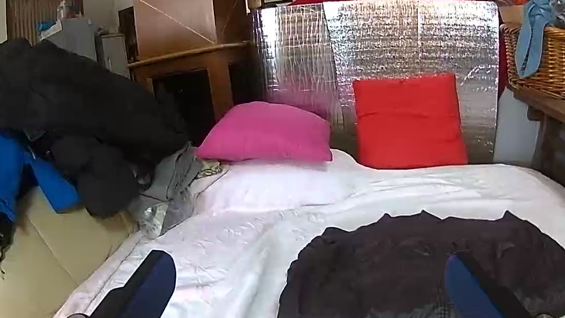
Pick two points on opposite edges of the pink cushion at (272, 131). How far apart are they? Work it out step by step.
Actual size ≈ 36.7 cm
Edges: (210, 131), (329, 132)
Apparent size = √((329 − 210)² + (132 − 131)²) = 119 px
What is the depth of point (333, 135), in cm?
131.1
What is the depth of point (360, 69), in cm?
122.2
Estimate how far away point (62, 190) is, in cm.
58.9
